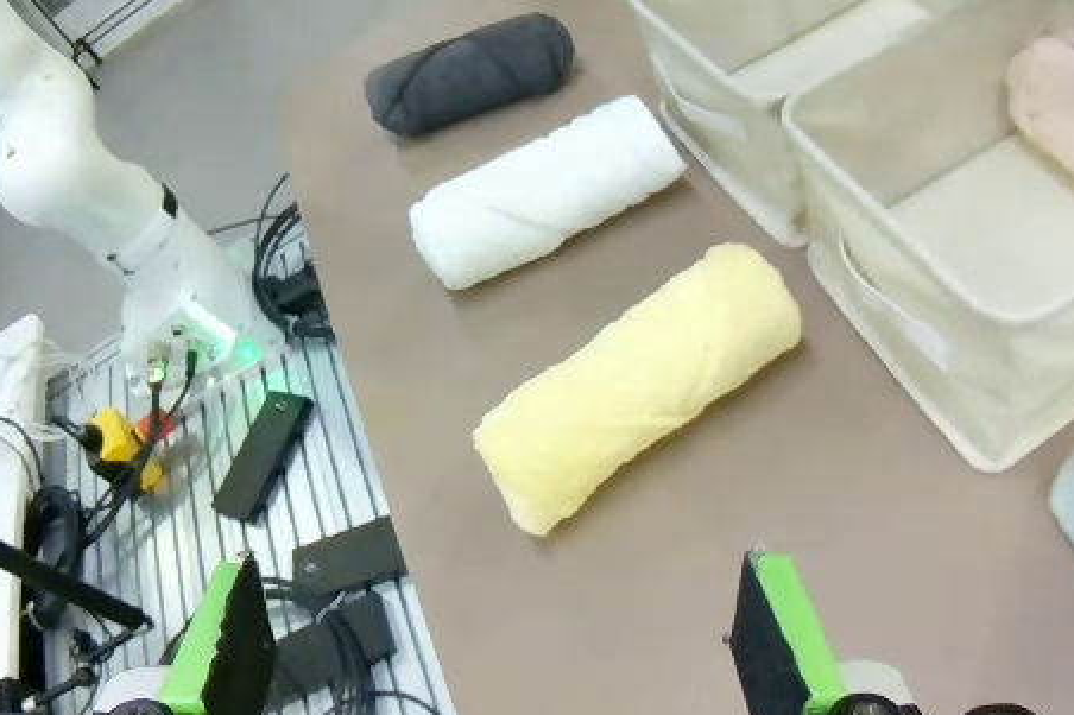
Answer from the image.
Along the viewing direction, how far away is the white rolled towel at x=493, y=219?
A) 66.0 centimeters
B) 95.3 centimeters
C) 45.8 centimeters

A

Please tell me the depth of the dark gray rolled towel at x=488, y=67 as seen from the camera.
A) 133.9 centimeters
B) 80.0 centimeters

B

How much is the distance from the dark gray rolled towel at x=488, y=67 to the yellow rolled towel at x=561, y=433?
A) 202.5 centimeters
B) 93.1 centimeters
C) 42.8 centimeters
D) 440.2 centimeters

C

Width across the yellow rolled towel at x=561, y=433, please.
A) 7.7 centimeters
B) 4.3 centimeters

A

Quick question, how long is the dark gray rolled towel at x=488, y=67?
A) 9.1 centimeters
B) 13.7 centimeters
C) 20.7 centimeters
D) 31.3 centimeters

C

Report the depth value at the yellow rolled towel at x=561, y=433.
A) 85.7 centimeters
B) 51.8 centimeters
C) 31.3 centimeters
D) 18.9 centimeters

B

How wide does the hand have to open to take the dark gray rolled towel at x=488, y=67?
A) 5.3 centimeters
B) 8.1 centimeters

B

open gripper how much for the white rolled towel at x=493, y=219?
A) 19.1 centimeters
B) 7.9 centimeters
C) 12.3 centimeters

B

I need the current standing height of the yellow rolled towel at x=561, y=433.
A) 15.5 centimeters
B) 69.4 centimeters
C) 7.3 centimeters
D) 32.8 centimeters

C

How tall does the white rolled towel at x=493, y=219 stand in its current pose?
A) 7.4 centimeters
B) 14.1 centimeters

A

